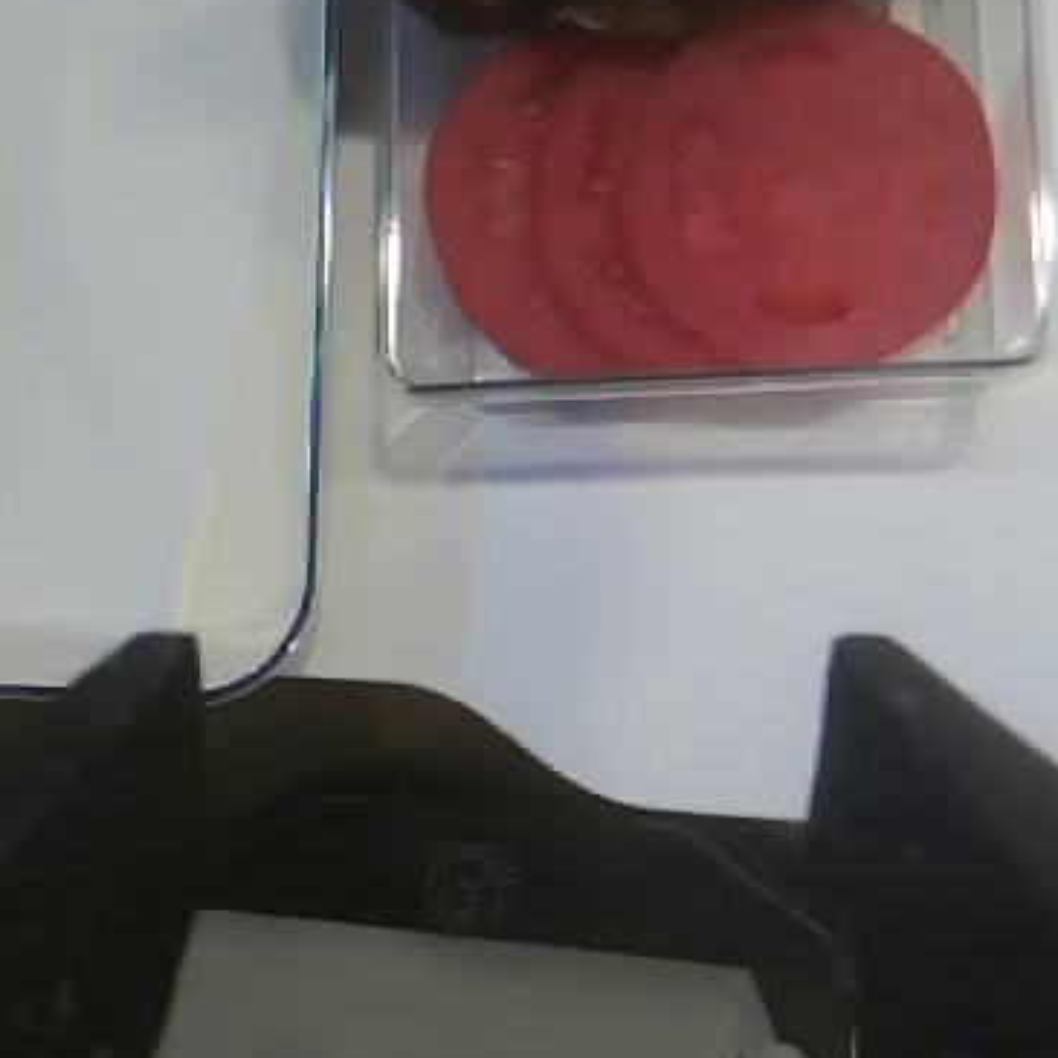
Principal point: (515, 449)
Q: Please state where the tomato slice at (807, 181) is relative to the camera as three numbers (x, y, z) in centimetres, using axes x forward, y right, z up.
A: (30.0, 6.2, 5.7)
